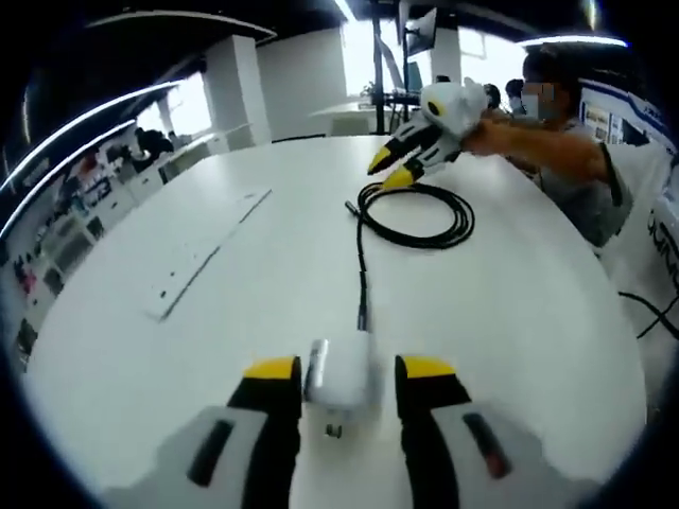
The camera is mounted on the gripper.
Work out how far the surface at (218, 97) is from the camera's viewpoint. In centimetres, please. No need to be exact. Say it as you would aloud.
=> Two hundred eighty-nine centimetres.
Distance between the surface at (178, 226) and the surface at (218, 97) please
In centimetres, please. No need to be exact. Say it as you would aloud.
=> Four hundred thirty-six centimetres.
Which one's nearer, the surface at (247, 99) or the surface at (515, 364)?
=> The surface at (515, 364).
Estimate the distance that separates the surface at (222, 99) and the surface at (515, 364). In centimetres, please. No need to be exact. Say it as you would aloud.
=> Four hundred seventy-one centimetres.
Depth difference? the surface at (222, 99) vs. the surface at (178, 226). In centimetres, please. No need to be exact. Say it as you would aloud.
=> Two hundred fifty-nine centimetres.
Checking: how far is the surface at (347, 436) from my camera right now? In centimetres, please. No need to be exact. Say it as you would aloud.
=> Ten centimetres.
